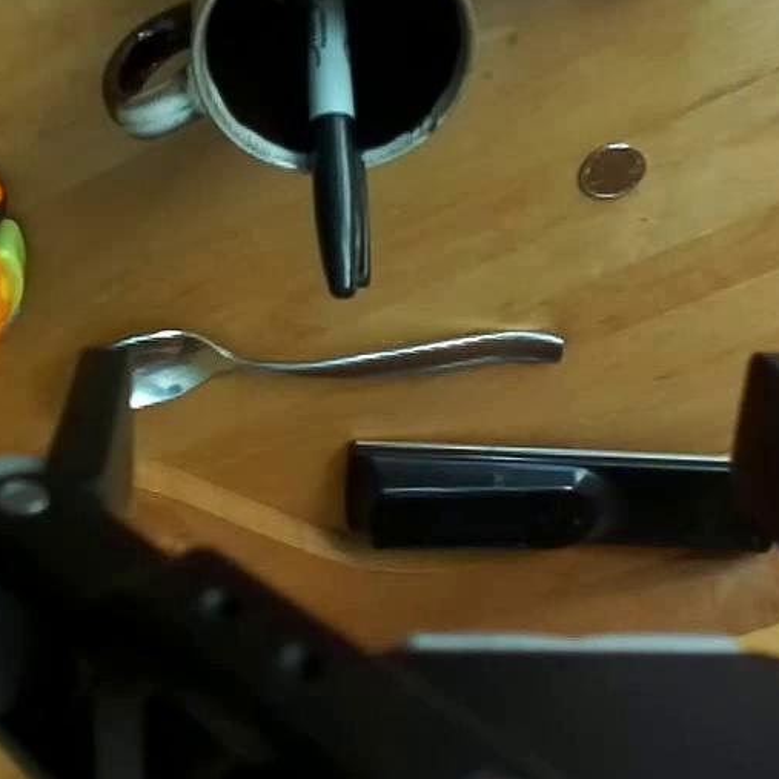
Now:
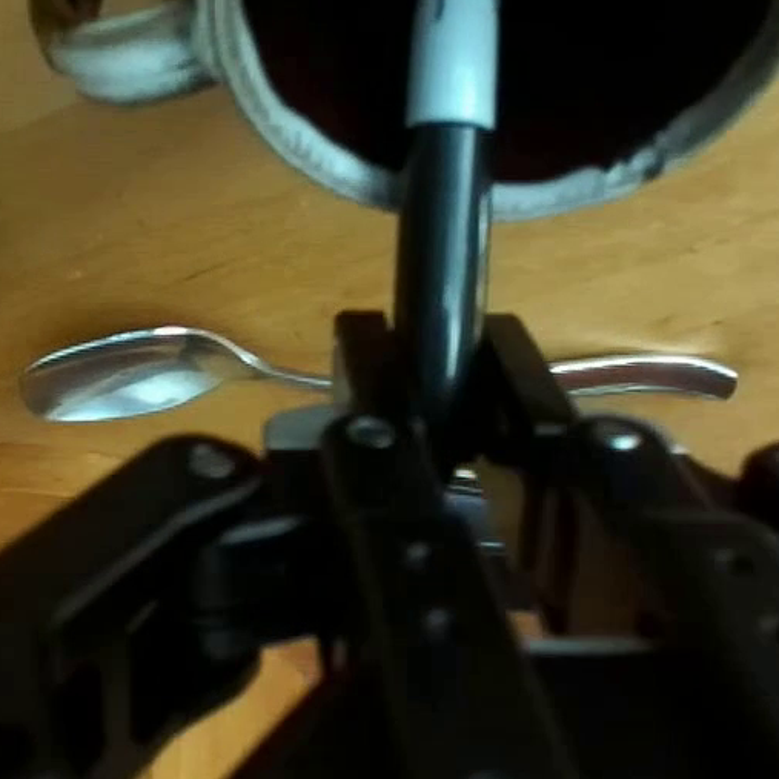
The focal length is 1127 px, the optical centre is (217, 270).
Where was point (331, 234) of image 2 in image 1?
[275, 253]
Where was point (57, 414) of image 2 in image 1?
hidden
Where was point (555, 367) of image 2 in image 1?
[436, 345]
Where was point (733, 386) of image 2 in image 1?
[561, 352]
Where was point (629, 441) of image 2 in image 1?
on the gripper
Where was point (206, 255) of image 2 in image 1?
[192, 276]
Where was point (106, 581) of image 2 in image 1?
on the gripper
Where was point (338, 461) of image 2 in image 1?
on the gripper
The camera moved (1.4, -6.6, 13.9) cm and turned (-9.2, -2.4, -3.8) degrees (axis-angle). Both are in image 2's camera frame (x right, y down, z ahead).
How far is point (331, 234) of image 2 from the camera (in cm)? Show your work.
Match in image 1: (275, 253)
Lens distortion: small
With the camera's turn undone = (275, 253) rotated by (9.2, 2.4, 3.8) degrees = (331, 75)
Shift in y = 75 − 234 = -159 px
Pixels from centre = 75 − 270 = -195 px
Depth = (focal length × move down − pixels from centre × move ahead) / shift = (1127 × (-6.6) − (-195) × 13.9) / (-159) = (-7438.2 − (-2710.5)) / (-159) = -4727.7 / (-159) = 29.7 cm
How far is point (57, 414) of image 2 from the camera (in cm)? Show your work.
Match in image 1: hidden, so can't triangulate
Depth ≈ 33.2 cm
